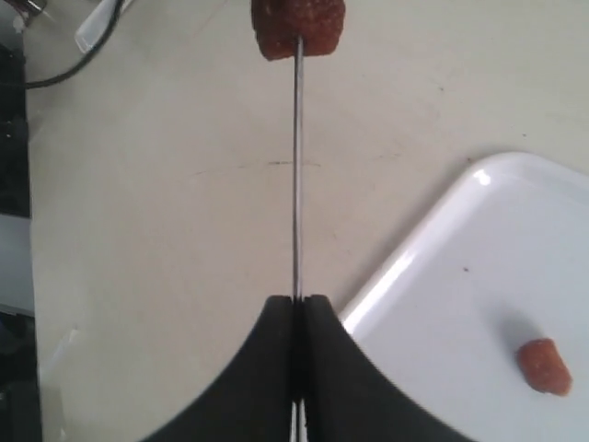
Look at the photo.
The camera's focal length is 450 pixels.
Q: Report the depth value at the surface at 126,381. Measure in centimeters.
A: The depth is 39.0 centimeters.
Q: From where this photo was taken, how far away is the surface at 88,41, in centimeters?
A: Depth: 95.1 centimeters.
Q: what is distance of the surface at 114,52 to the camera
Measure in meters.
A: It's about 0.825 meters away.
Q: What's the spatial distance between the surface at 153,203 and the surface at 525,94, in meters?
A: approx 0.373 meters
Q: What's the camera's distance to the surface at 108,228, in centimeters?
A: It's about 53.4 centimeters away.
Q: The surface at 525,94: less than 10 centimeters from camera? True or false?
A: false
